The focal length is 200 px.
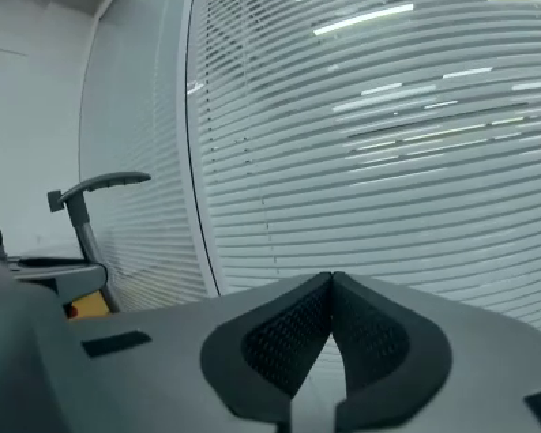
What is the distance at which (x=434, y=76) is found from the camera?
165 mm

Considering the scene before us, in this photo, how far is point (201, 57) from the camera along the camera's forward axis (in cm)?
37.9

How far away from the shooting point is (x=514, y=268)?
155mm

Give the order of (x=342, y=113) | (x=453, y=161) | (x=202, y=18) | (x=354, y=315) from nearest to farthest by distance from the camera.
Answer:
(x=354, y=315)
(x=453, y=161)
(x=342, y=113)
(x=202, y=18)

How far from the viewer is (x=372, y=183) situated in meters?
0.245

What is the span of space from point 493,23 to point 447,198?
10.57 inches

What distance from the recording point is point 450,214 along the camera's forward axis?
19.6 cm

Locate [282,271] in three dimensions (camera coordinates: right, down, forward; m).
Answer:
(0.019, 0.094, 0.357)

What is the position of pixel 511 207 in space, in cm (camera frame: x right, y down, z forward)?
(29.4, 0.5, 14.5)

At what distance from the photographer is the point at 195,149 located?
0.417 m

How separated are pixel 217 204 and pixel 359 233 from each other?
0.267m

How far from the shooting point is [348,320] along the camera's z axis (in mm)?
90

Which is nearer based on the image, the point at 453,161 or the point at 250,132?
the point at 453,161

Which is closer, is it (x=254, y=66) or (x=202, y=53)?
(x=254, y=66)

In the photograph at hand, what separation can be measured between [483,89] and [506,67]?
0.173 feet

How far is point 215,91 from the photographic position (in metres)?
0.365

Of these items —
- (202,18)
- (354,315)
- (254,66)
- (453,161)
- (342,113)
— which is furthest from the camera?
(202,18)

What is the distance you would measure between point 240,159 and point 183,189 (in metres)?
0.174

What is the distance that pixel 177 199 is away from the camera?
48.5 cm

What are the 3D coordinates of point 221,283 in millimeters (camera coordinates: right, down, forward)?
(-105, 141, 451)

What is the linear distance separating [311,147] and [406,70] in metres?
0.175

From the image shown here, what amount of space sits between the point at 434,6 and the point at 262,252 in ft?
1.581
